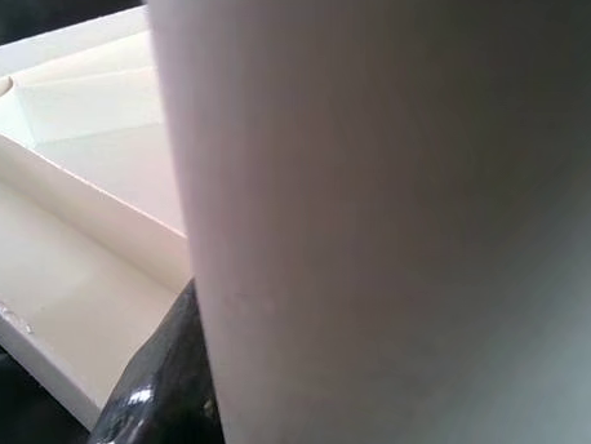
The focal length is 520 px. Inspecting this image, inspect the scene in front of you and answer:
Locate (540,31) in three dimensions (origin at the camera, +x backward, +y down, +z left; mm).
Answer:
(-38, -15, -19)

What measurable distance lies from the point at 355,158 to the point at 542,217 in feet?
0.06

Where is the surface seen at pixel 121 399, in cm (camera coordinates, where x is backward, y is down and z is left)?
(-6.2, 2.1, 2.0)

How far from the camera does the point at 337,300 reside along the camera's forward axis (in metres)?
0.05

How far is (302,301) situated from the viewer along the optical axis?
0.05m

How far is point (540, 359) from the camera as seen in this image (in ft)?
0.17

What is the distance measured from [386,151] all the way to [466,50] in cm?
1.0

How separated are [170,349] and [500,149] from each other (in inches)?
1.76

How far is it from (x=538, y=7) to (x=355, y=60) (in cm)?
1.5

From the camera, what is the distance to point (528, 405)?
2.19 inches

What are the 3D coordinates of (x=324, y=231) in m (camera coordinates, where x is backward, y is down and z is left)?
(-0.050, 0.001, -0.003)

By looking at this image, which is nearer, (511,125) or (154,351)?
(511,125)

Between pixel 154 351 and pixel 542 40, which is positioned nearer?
pixel 542 40

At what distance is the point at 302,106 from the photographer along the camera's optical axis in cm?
4.6

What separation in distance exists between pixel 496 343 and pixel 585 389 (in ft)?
0.04

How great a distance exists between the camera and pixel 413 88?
0.04 metres

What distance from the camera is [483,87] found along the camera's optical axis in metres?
0.04

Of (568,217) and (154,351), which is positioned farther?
(154,351)

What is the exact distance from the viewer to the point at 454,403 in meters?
0.06

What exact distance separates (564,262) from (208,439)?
0.147 ft

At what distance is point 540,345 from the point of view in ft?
0.17
